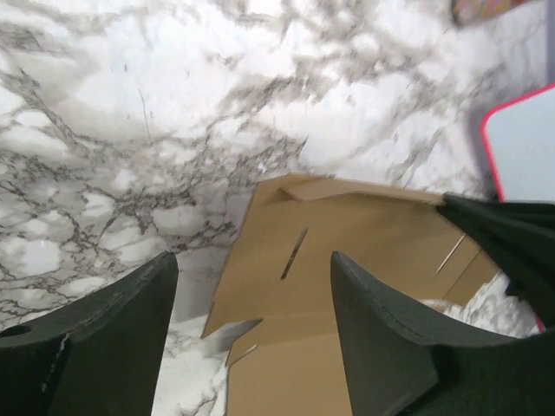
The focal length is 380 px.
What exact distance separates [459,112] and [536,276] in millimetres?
342

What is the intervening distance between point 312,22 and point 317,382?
1.108 ft

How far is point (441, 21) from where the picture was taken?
0.47 metres

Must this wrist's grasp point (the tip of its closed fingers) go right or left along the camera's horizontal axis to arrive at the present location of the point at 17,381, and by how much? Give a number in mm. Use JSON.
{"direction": "left", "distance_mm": 28}

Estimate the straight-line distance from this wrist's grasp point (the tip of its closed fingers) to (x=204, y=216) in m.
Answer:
0.14

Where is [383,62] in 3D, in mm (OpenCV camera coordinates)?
(114, -156, 405)

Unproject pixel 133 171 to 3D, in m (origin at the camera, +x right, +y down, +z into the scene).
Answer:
(-0.097, -0.025, 0.251)

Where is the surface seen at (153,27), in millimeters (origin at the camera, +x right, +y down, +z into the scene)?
(-86, -124, 256)

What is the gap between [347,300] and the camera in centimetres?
11.6

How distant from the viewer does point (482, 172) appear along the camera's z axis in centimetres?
54.5

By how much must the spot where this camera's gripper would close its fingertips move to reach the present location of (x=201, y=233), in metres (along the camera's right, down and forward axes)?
(-0.047, -0.001, 0.134)

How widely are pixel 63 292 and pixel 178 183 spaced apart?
0.10 m

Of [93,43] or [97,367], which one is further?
[93,43]

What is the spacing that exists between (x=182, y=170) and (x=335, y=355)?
0.777 ft

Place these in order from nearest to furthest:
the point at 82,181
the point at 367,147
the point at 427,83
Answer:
the point at 82,181, the point at 367,147, the point at 427,83

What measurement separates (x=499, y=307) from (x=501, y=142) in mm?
268

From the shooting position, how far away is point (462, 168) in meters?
0.51

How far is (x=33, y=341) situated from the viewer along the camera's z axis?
2.38 inches

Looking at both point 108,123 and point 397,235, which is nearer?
point 108,123

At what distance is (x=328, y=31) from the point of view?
1.167ft

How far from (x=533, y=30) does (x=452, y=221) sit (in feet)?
1.88

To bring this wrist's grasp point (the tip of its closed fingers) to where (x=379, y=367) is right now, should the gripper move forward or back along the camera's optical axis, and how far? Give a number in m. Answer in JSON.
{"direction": "back", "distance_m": 0.064}

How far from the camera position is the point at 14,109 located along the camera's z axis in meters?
0.21

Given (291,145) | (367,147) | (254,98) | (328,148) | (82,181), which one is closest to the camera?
(82,181)

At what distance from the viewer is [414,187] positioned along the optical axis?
17.48 inches

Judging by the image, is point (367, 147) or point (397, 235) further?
point (367, 147)

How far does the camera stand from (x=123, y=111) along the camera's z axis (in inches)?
9.69
